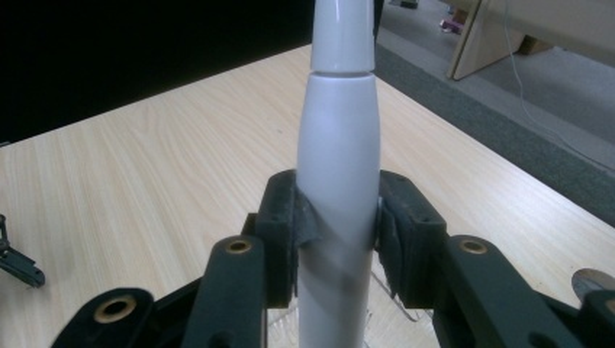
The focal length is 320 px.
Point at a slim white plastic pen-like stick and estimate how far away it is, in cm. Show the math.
Location: (338, 161)
Edge pixels: (298, 174), (377, 174)
Span in pixels = 377 - 298 = 79 px
True span: about 2.2 cm
Distance from the camera = focal length * true span / span in pixels = 320 * 2.2 / 79 = 8.9 cm
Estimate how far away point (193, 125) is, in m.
0.45
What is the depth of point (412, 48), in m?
1.87
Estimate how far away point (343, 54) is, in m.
0.08
